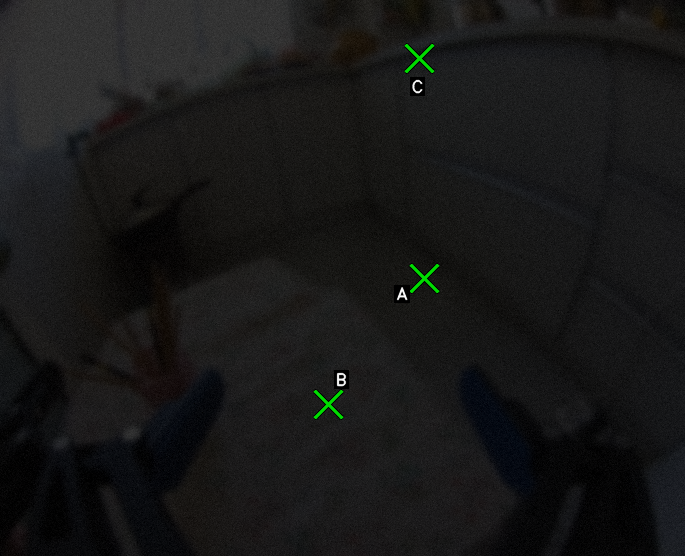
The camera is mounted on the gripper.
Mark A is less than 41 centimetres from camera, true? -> nope
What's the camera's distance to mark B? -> 34.4 centimetres from the camera.
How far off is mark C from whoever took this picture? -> It's roughly 67.3 centimetres from the lens.
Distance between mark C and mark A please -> Estimated: 73.7 centimetres.
